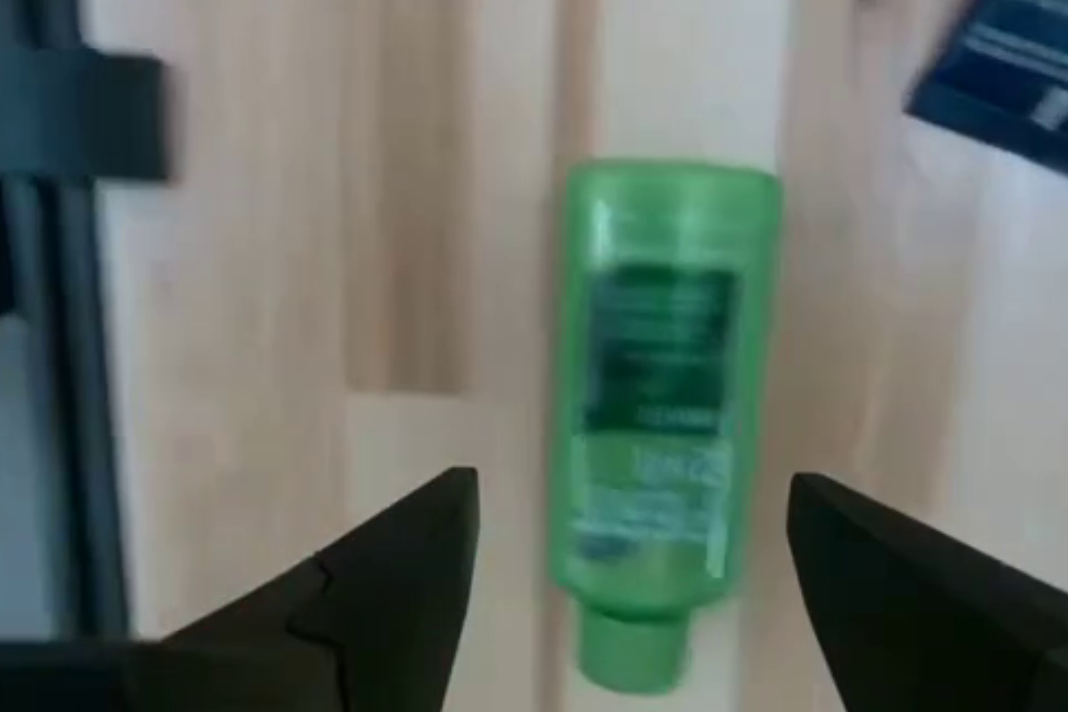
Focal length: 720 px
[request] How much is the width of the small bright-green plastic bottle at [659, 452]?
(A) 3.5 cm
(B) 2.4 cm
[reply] (A)
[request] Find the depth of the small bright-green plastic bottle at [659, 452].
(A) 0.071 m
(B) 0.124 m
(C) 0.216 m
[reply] (B)
